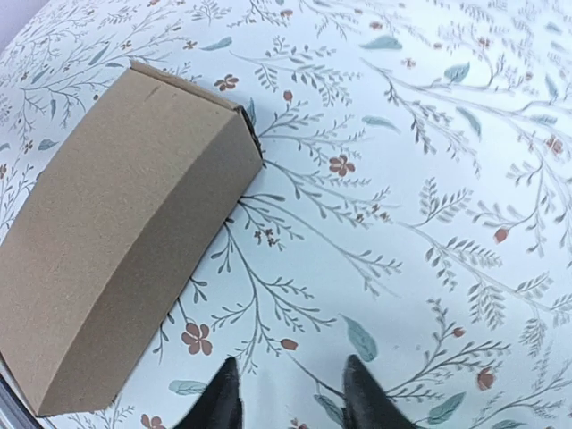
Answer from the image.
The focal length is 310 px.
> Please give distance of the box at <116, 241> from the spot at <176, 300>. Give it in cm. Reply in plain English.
Roughly 5.8 centimetres.
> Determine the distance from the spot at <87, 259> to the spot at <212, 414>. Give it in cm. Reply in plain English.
My estimate is 8.6 centimetres.
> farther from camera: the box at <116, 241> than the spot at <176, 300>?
No
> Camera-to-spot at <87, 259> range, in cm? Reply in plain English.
Close to 10.8 centimetres.
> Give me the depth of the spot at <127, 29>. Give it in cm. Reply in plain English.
The depth is 25.7 centimetres.
